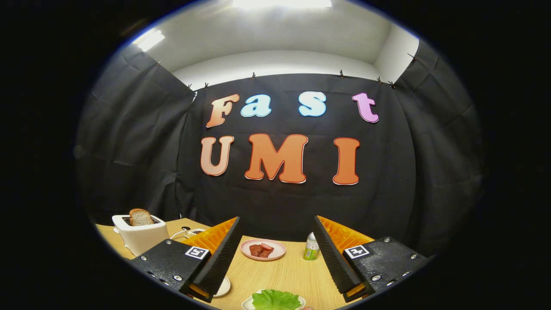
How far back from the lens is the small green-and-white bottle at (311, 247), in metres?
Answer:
0.405 m
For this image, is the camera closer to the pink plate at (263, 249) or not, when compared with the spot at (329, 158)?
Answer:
yes
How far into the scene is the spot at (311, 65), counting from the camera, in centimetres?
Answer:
112.2 cm
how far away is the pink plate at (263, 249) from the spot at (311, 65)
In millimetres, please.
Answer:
1733 mm
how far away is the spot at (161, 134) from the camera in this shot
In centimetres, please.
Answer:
86.8 cm
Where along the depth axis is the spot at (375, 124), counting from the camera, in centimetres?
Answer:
75.9 cm
